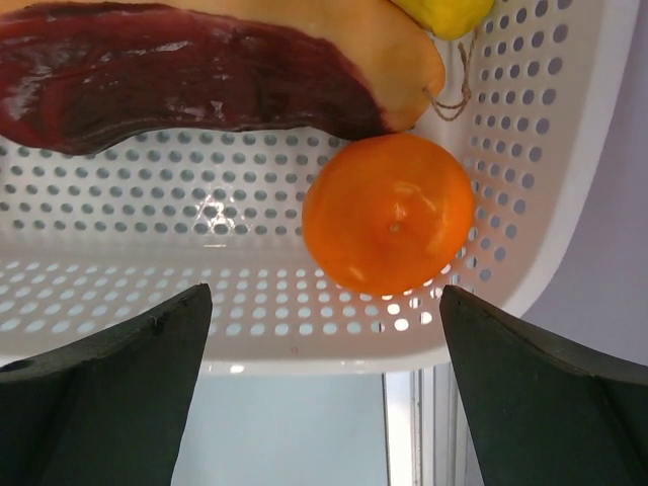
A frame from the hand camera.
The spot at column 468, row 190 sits 189 millimetres from the camera.
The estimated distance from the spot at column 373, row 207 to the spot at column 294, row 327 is 70 millimetres.
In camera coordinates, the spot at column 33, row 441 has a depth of 61 millimetres.
